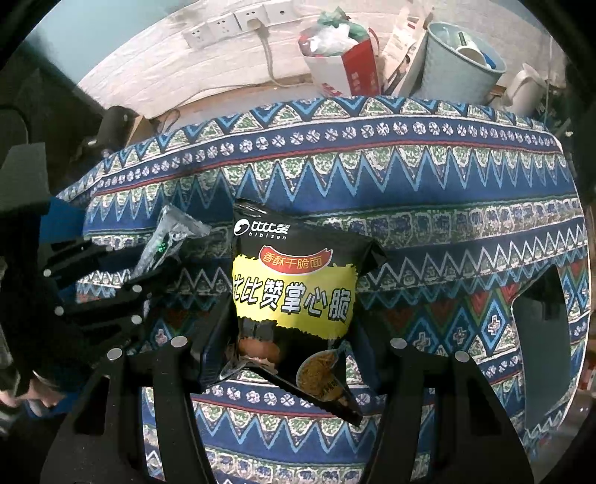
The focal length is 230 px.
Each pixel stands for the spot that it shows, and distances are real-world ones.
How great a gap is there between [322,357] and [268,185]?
0.416 feet

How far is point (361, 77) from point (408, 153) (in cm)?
41.3

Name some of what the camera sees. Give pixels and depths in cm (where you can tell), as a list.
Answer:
- cloth (428, 185): 14.2 cm
- sack (343, 63): 35.5 cm
- sockets (238, 22)
- bin (458, 63)
- foil pack (167, 238): 14.6 cm
- kettle (525, 89)

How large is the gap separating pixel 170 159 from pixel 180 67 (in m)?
0.627

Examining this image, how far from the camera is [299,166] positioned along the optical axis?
0.536ft

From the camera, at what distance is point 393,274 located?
0.478 ft

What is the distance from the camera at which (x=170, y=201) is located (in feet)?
0.606

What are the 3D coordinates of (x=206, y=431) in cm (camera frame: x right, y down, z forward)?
(-6.9, 15.9, 13.4)

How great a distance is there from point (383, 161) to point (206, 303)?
169 mm

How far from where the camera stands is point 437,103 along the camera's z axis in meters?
0.136

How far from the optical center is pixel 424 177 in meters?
0.142

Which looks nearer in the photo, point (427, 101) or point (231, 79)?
point (427, 101)

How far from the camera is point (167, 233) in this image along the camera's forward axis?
146mm

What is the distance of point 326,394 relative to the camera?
0.083 metres

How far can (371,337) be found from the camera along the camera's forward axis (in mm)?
78

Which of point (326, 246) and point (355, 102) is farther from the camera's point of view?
point (355, 102)

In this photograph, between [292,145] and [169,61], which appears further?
[169,61]

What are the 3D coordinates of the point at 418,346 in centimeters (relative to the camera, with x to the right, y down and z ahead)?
(9.0, 7.3, 13.0)
